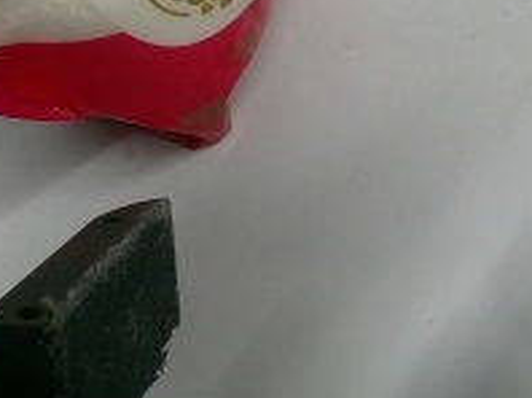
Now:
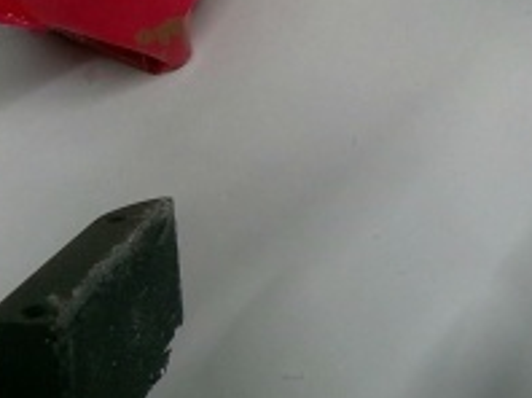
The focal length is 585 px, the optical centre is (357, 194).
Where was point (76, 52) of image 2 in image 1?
[113, 127]
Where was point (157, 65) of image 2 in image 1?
[197, 142]
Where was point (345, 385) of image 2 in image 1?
out of view
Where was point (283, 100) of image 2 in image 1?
[325, 174]
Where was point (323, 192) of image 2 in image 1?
[372, 273]
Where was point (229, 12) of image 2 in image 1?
[265, 78]
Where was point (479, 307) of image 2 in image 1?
out of view
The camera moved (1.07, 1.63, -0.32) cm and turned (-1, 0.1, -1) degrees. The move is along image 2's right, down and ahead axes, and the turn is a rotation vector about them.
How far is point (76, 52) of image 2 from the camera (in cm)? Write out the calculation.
Match in image 1: (113, 127)
Lens distortion: small
Corrected for the turn = (113, 127) rotated by (1, -0.1, 1) degrees = (113, 112)
Parallax in y = 112 − 52 = 60 px
Pixels from centre = 112 − 194 = -82 px
Depth = (focal length × move down − pixels from centre × move ahead) ÷ parallax = (585 × 1.63 − (-82) × (-0.32)) ÷ 60 = (953.55 − 26.24) ÷ 60 = 927.31 ÷ 60 = 15.5 cm
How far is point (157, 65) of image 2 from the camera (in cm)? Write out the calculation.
Match in image 1: (197, 142)
Lens distortion: small
Corrected for the turn = (197, 142) rotated by (1, -0.1, 1) degrees = (197, 129)
Parallax in y = 129 − 65 = 64 px
Pixels from centre = 129 − 194 = -65 px
Depth = (focal length × move down − pixels from centre × move ahead) ÷ parallax = (585 × 1.63 − (-65) × (-0.32)) ÷ 64 = (953.55 − 20.8) ÷ 64 = 932.75 ÷ 64 = 14.6 cm
